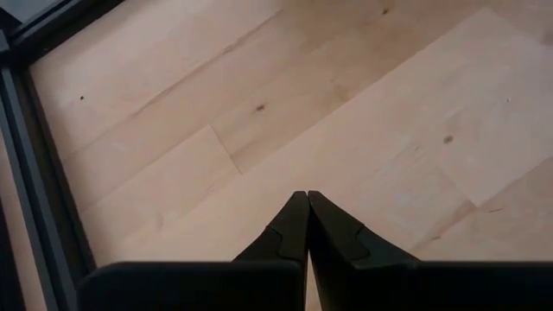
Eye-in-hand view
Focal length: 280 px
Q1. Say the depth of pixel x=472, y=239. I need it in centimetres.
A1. 14.7 cm

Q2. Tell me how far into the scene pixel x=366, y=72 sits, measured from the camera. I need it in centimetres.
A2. 18.9 cm

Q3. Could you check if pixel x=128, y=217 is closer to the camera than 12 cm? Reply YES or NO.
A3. NO

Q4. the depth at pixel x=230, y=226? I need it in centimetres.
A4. 17.5 cm

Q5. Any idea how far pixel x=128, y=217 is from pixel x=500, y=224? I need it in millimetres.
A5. 225 mm

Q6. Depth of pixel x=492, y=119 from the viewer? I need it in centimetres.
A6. 16.4 cm

